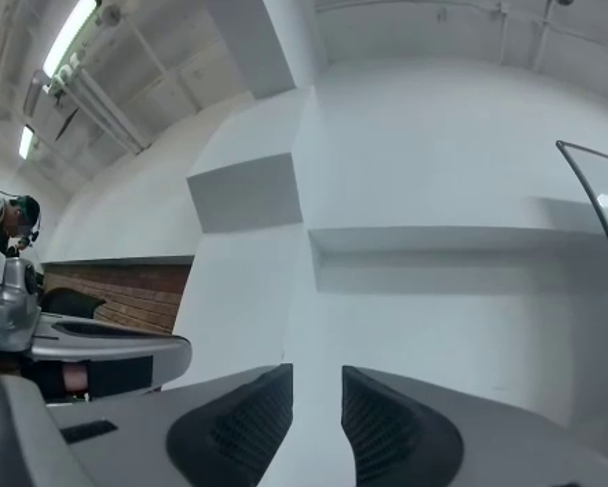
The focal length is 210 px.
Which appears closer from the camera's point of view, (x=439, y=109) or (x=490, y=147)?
(x=490, y=147)

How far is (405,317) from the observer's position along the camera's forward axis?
0.551m

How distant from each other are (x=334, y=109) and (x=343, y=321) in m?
1.002

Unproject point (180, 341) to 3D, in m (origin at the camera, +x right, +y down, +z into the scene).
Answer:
(-0.079, 0.061, 0.114)

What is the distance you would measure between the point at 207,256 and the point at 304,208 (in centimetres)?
36.9

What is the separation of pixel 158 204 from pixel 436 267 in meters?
1.443

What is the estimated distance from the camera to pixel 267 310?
0.507m

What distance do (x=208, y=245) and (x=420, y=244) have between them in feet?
2.324

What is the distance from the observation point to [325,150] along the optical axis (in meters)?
0.802

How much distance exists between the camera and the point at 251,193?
24.69 inches

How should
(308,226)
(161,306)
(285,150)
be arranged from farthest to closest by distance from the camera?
(161,306), (308,226), (285,150)

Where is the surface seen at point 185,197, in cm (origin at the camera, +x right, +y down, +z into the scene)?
(-63.8, -25.3, 104.4)

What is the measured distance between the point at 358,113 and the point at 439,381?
111.3 centimetres

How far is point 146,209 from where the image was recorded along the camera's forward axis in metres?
1.166

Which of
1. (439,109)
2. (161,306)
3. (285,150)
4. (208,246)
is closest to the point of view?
(285,150)

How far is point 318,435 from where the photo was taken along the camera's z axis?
0.455m

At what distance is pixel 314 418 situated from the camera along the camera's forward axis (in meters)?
0.483

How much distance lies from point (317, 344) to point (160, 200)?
1.220 meters

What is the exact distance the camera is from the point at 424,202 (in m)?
0.548

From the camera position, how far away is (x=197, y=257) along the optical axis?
2.286 feet

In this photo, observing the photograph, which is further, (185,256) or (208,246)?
(185,256)

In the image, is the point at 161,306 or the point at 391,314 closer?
the point at 391,314

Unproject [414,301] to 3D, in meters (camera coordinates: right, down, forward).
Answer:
(0.337, 0.176, 0.562)
